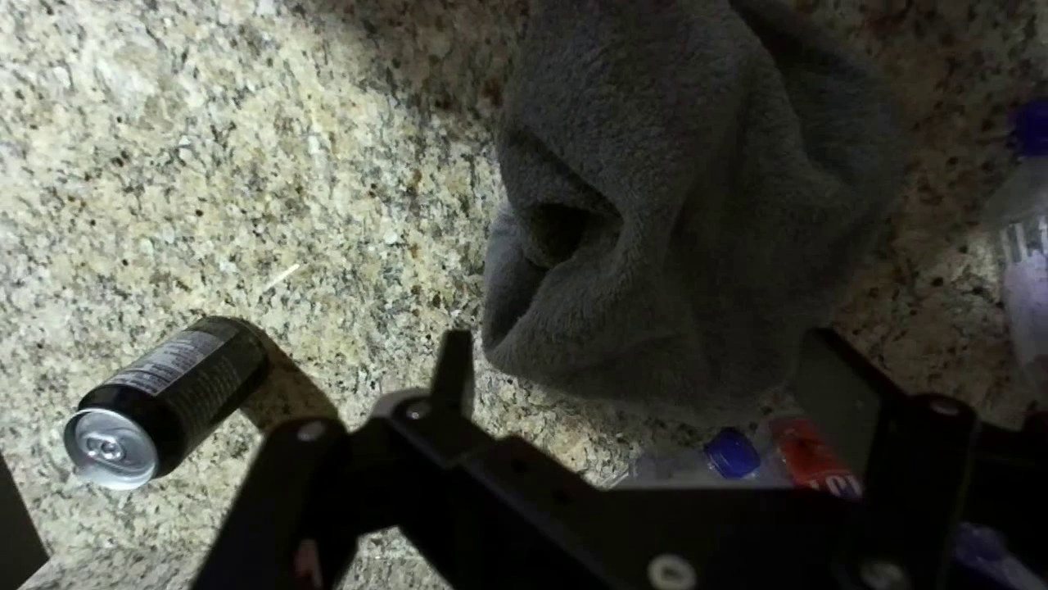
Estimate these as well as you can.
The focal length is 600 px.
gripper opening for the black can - 2.5 in.
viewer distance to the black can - 13.5 in.
